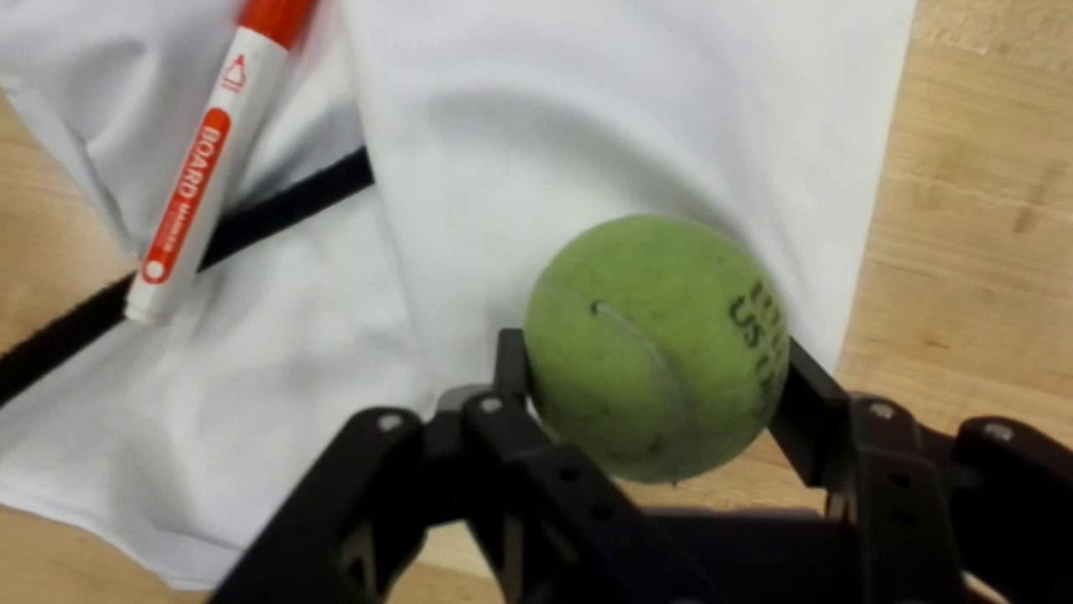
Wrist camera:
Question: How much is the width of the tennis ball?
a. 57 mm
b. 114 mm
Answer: a

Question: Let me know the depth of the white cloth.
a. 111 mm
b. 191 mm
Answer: b

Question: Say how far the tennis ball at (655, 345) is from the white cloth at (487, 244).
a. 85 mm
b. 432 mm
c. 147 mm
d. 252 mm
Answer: a

